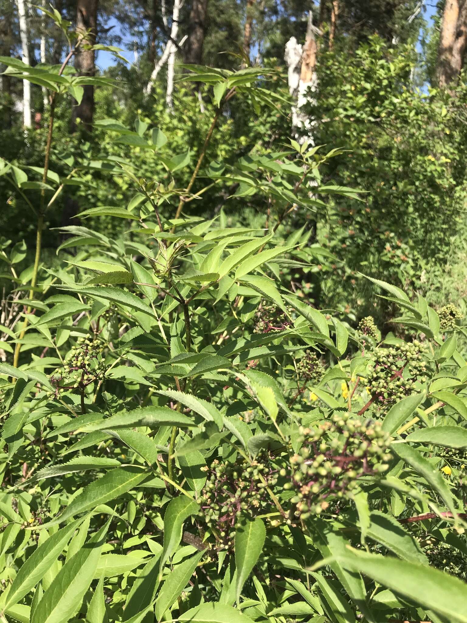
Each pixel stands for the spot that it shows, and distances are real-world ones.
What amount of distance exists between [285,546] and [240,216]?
606cm

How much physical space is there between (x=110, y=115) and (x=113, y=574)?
33.8 feet

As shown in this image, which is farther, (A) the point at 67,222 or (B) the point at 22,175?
(A) the point at 67,222

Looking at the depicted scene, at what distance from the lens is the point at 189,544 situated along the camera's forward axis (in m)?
1.04

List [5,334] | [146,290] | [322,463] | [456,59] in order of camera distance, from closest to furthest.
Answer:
[322,463], [146,290], [5,334], [456,59]

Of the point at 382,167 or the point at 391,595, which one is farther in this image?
the point at 382,167

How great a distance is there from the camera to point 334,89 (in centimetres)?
421

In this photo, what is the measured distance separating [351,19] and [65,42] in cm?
1516

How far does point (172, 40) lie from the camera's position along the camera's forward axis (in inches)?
271

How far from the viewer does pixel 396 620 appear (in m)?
0.95

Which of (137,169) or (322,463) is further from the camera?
(137,169)

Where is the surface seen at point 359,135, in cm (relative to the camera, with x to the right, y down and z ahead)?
(120, -167, 390)

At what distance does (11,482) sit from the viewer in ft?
5.47

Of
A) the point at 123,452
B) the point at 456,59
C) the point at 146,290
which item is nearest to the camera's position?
the point at 146,290

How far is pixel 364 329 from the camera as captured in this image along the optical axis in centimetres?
194

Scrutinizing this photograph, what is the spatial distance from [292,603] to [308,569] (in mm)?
853

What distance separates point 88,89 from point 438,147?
474cm

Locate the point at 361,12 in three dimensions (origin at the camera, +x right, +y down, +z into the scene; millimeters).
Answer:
(5905, -13810, 18906)

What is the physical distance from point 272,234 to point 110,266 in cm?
39

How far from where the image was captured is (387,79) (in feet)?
13.1

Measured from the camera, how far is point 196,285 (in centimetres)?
95

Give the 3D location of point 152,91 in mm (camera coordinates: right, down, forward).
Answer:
(-3449, -9341, 17359)

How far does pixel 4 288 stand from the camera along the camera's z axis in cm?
245
